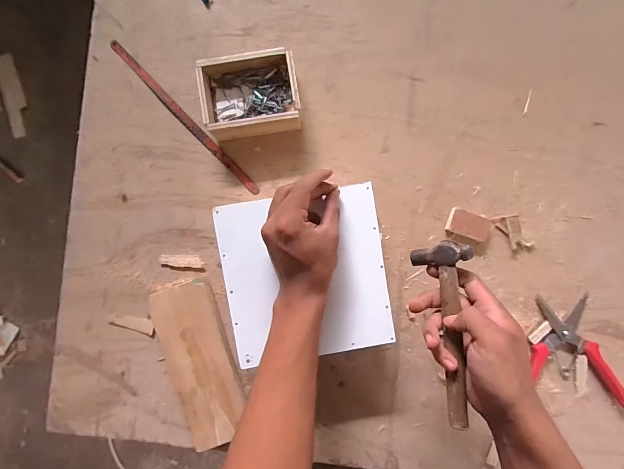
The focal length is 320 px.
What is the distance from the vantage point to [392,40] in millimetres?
461

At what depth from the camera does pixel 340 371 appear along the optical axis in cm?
45.7

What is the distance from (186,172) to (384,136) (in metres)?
0.290

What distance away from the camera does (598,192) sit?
1.457ft

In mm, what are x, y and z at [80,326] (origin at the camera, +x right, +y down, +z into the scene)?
(-330, 132, 459)

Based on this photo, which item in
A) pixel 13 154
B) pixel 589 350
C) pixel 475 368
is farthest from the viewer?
pixel 13 154

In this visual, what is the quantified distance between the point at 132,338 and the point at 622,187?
2.381ft

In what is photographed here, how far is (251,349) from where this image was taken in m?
0.393

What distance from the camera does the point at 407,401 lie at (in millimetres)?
441

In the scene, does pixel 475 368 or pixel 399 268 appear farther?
pixel 399 268

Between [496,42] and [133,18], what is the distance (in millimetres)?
522

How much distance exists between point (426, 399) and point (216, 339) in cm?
29.9

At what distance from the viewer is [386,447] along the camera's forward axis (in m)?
0.441

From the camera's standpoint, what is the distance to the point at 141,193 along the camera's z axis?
46.9 centimetres

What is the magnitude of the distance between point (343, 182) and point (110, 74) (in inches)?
14.63

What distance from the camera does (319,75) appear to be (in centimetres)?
46.6

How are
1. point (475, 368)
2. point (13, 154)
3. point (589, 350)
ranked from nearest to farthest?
point (475, 368) < point (589, 350) < point (13, 154)

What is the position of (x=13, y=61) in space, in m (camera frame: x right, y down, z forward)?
(-1.096, -0.634, 1.209)

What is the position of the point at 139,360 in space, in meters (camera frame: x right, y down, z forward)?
(-0.248, 0.182, 0.461)

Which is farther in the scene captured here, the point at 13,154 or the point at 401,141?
the point at 13,154

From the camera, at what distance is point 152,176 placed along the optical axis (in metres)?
0.470

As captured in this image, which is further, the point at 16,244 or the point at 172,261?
the point at 16,244

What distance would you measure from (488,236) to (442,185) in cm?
9.5
